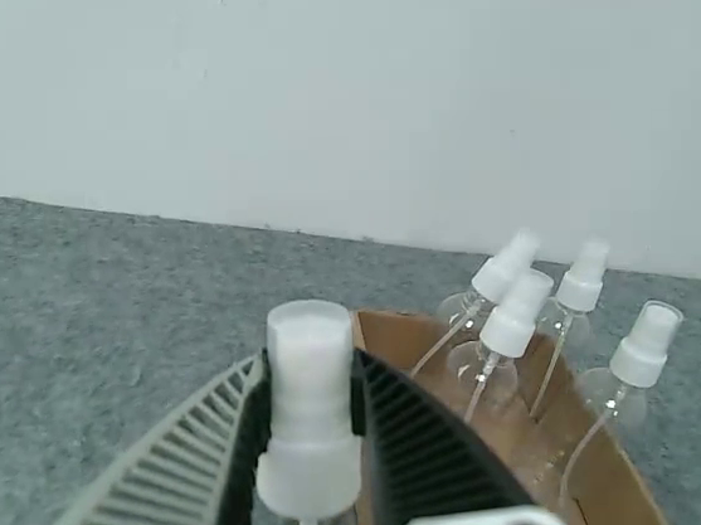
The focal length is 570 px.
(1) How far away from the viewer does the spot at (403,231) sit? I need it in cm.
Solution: I'd estimate 57.4 centimetres.
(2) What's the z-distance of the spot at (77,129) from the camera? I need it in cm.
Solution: I'd estimate 44.5 centimetres.
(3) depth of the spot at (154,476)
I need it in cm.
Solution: Approximately 8.7 centimetres.
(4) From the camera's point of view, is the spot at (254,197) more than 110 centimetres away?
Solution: no
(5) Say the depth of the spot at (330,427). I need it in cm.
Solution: It's roughly 13.2 centimetres from the lens.
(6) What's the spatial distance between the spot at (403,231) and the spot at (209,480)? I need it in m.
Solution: roughly 0.497 metres
